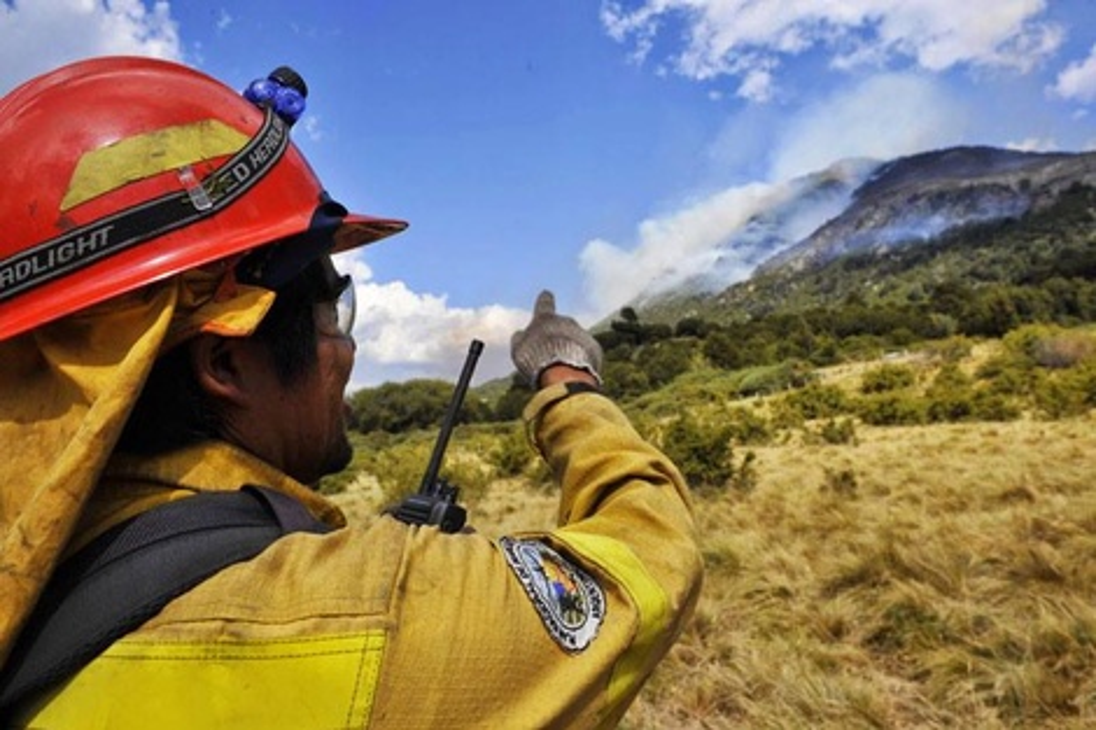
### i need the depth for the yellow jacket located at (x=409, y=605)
~93.1 centimeters

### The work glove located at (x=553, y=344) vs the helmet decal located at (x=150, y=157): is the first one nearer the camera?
no

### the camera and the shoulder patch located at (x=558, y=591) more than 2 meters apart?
no

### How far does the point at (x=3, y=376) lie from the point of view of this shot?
~107.6 centimeters

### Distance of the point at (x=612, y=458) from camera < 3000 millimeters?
yes

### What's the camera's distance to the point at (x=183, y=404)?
~109.7 centimeters

